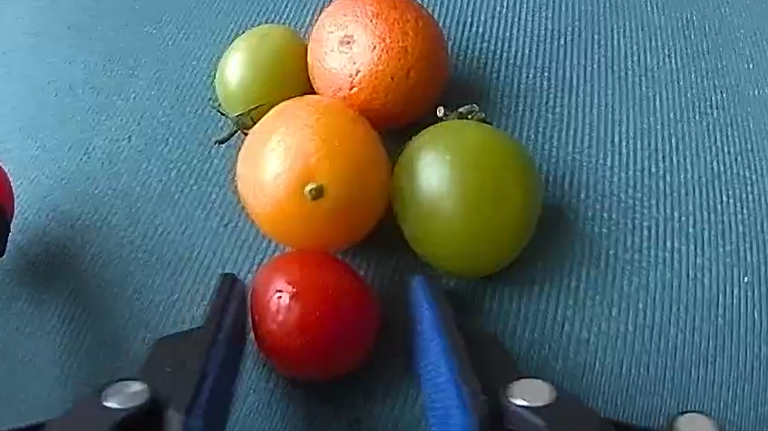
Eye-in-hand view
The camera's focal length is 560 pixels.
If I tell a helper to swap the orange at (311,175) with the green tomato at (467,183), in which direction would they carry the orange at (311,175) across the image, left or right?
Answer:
right
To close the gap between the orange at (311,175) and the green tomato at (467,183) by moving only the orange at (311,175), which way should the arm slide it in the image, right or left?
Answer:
right
